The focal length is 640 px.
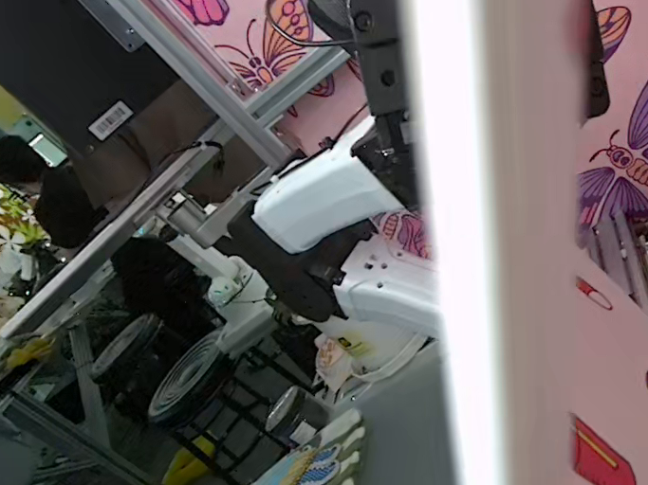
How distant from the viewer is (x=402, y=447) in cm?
82.7

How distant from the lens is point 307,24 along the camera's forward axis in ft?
2.50

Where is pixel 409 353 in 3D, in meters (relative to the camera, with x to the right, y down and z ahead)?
(0.130, 0.150, 0.955)

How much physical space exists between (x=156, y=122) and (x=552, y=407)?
94.1 cm

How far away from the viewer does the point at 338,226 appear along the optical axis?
593 mm

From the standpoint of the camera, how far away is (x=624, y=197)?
0.77 m

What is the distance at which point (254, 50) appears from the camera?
0.79 meters

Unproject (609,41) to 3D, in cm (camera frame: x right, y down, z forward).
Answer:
(32.4, -21.8, 67.1)

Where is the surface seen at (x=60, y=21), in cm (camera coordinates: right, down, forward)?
(-30.2, -25.8, 90.8)

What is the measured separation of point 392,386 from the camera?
943 mm

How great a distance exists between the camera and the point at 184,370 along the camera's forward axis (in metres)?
2.22

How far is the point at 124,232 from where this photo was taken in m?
0.94

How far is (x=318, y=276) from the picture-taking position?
2.030 feet
